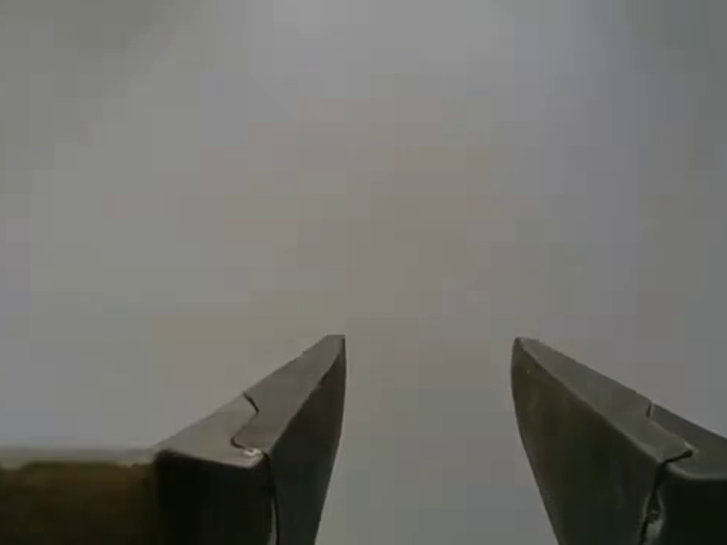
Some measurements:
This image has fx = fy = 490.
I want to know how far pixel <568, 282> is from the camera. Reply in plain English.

25.8 cm or so.

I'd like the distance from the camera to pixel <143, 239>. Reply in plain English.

It's 27.8 cm away.

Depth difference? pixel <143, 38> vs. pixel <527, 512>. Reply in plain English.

by 10.9 cm

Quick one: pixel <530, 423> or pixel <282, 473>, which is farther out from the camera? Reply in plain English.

Pixel <530, 423> sits farther back.

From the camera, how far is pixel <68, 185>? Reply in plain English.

Roughly 29.3 cm.

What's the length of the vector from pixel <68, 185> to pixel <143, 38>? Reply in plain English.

About 11.4 cm.

